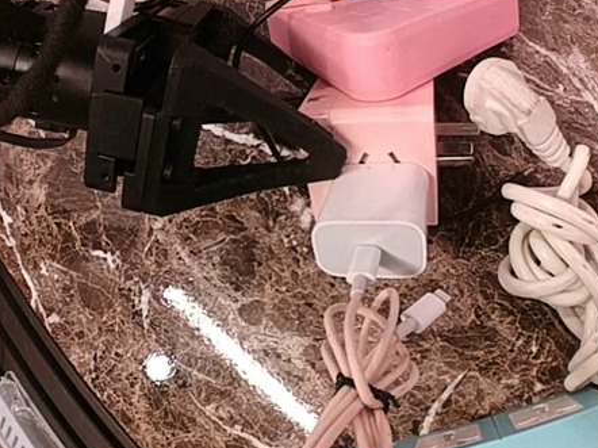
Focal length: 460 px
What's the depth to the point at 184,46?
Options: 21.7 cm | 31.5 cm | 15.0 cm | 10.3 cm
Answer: 15.0 cm
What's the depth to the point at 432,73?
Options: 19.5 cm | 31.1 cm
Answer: 19.5 cm
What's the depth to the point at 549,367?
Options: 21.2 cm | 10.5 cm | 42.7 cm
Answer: 21.2 cm
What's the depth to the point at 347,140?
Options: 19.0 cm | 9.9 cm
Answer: 19.0 cm
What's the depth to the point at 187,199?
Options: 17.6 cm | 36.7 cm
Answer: 17.6 cm
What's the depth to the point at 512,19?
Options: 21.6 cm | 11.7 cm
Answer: 21.6 cm
